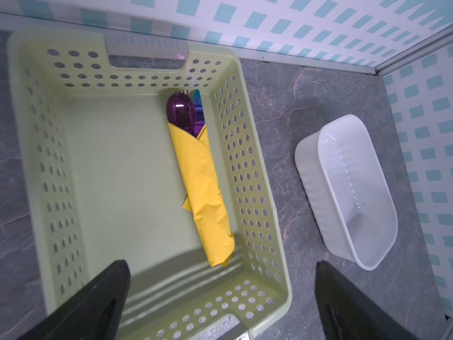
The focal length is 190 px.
The side-to-side move that centers the gripper on the basket at 106,188 is 13.1 cm left.
The forward offset of the basket at 106,188 from the gripper's fingertips along the gripper's axis is 12.8 cm.
